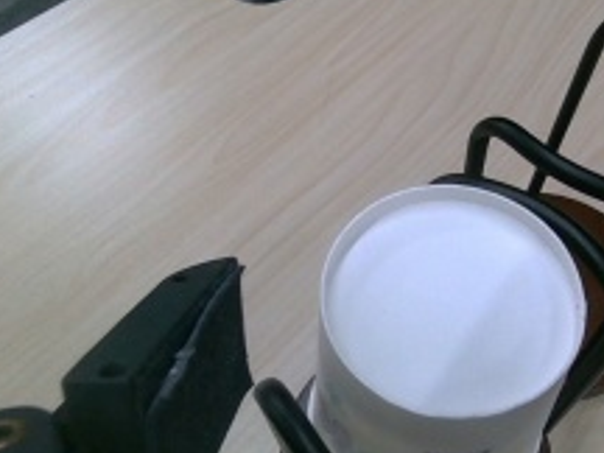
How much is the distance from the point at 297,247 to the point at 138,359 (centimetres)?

23.6 centimeters

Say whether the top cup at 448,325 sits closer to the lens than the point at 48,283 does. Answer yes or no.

yes

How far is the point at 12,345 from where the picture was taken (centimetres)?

28.8 centimeters

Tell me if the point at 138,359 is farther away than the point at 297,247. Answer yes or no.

no

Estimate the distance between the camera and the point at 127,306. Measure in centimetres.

29.4 centimeters

